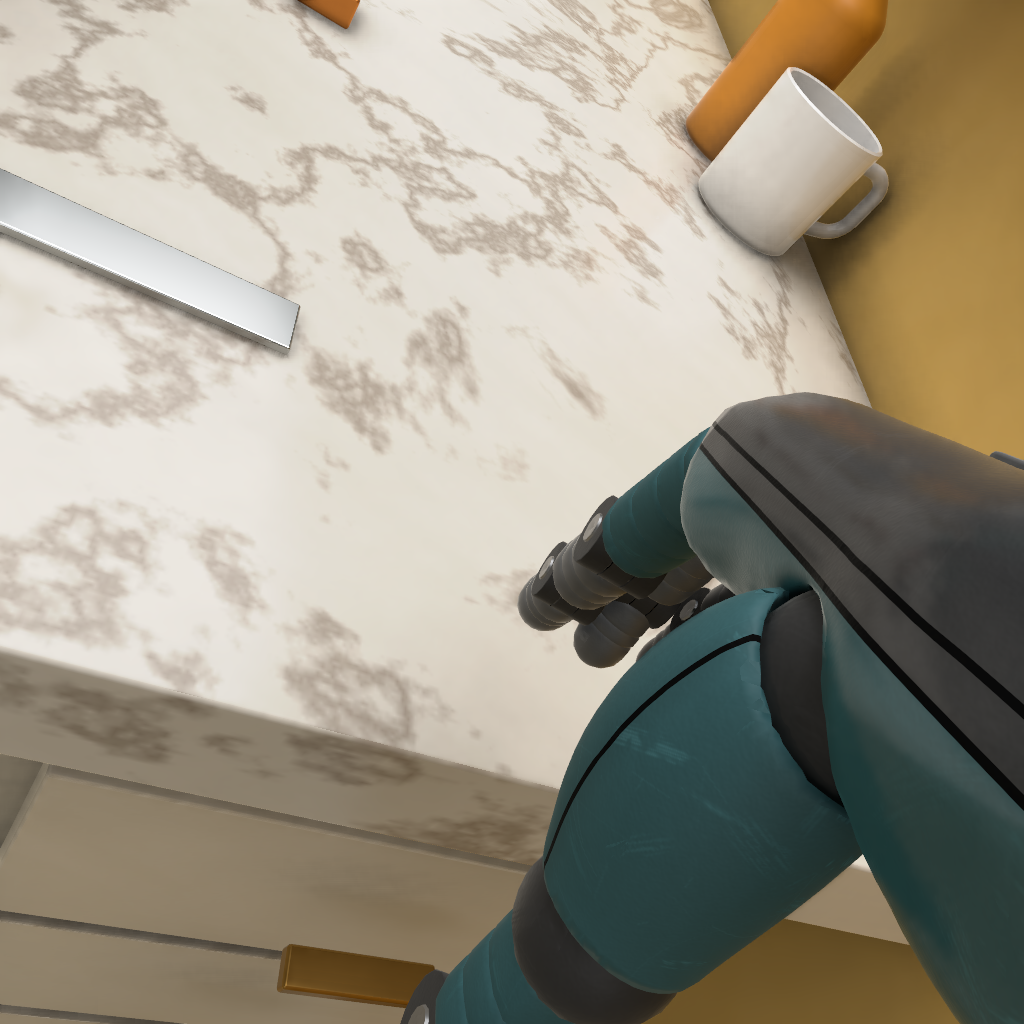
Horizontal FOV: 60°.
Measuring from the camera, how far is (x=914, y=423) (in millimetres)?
556

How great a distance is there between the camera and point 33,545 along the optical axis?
0.226m

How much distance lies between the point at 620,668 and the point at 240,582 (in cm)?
13.8

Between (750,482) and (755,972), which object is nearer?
(750,482)

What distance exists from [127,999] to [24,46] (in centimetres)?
63.2

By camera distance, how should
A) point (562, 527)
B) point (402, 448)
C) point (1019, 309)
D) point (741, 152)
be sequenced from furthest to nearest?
point (741, 152) > point (1019, 309) > point (562, 527) > point (402, 448)

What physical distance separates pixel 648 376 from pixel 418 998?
14.16 inches

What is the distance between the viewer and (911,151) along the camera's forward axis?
0.648 metres

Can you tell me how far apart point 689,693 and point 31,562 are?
193 mm

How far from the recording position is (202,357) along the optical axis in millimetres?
294

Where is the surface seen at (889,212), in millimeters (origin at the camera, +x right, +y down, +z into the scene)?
(275, -218, 646)

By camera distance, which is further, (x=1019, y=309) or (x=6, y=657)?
(x=1019, y=309)

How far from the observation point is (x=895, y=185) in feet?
2.133

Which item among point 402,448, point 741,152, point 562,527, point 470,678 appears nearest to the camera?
point 470,678

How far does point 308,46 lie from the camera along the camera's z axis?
45.7cm

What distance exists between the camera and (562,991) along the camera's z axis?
103 mm

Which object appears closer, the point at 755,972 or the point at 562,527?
the point at 562,527

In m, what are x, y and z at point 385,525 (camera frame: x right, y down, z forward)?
(-0.042, 0.004, 0.296)

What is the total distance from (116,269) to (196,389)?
0.162 ft

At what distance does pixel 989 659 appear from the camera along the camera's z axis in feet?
0.210

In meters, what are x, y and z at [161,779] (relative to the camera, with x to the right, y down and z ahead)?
(-0.104, 0.079, 0.262)

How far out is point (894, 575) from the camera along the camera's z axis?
0.076m

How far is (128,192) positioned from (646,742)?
30.8 centimetres
